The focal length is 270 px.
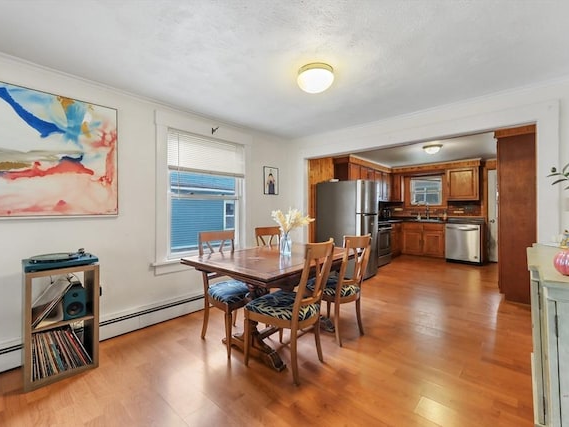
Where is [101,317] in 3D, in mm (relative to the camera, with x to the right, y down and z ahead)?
(-1678, 951, 2379)

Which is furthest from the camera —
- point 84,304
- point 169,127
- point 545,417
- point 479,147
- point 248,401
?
point 479,147

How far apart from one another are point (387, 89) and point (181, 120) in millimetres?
2168

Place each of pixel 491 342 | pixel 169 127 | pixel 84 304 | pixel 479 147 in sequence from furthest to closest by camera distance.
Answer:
pixel 479 147 → pixel 169 127 → pixel 491 342 → pixel 84 304

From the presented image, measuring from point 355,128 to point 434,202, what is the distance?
14.4ft

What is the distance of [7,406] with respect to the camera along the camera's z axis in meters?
1.56

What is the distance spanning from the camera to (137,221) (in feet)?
8.68

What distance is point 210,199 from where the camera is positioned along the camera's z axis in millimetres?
3357

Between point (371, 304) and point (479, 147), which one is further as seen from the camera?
point (479, 147)

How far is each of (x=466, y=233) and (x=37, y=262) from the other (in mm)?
6787

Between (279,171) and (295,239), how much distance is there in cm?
113

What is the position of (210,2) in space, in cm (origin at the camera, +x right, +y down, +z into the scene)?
(-40, -114, 143)

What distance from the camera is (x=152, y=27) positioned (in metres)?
1.61

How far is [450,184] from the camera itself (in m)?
6.29

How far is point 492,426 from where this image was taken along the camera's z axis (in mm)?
1480

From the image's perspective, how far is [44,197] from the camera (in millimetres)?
2072

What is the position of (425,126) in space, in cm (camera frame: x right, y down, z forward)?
(159, -98, 309)

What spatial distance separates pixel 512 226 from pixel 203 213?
3.84m

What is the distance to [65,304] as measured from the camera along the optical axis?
73.9 inches

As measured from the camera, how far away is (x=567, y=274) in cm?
109

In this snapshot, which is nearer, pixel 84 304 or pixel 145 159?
pixel 84 304

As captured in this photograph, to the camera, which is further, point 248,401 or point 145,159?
point 145,159

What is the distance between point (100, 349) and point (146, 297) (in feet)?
1.90
